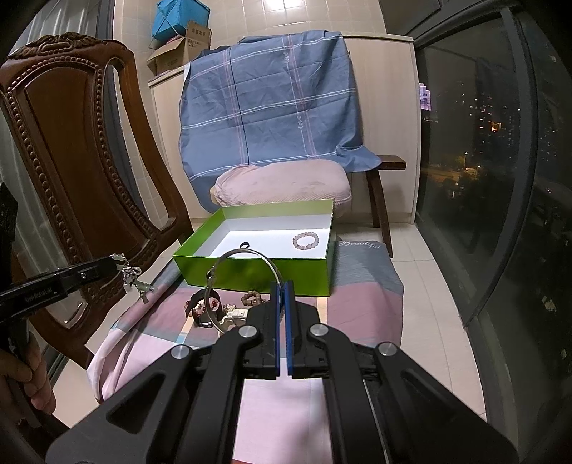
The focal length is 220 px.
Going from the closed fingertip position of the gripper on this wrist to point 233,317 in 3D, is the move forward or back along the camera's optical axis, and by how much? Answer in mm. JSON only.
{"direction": "forward", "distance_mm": 145}

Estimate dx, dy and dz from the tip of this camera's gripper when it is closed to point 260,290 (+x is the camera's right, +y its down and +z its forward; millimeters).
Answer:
(-38, 57, 216)

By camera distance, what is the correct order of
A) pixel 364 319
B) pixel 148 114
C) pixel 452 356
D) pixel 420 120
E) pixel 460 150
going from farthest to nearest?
1. pixel 148 114
2. pixel 420 120
3. pixel 460 150
4. pixel 452 356
5. pixel 364 319

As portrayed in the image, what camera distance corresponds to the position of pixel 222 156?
1037 millimetres

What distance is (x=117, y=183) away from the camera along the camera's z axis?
30.8 centimetres

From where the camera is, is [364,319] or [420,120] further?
[420,120]

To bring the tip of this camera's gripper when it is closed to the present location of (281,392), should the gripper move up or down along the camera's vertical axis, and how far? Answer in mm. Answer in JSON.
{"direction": "down", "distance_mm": 145}

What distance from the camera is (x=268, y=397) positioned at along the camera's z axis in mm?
197

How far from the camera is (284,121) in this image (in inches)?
39.16

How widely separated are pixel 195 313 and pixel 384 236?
0.918 meters

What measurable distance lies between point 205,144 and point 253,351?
1.150 m

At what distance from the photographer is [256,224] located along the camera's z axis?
520 mm

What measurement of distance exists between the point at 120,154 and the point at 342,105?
1274 millimetres

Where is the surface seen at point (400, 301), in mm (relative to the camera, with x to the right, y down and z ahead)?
(195, 116, 315)

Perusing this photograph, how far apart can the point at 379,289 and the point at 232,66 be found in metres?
1.163

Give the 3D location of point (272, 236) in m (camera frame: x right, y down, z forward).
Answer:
(-0.024, 0.010, 0.495)

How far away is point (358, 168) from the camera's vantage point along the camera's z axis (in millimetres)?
851

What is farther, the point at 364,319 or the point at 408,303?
the point at 408,303

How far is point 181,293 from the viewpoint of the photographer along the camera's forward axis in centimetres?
37.5

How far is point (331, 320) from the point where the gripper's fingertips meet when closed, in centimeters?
18.5

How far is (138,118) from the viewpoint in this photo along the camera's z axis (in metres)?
0.346

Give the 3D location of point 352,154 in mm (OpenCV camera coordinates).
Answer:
(311, -344, 907)

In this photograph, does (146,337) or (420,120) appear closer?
(146,337)

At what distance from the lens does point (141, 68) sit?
2.932 ft

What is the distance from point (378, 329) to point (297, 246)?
0.777ft

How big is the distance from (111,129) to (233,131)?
77.4 centimetres

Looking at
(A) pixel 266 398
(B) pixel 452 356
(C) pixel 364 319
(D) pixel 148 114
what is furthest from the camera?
(D) pixel 148 114
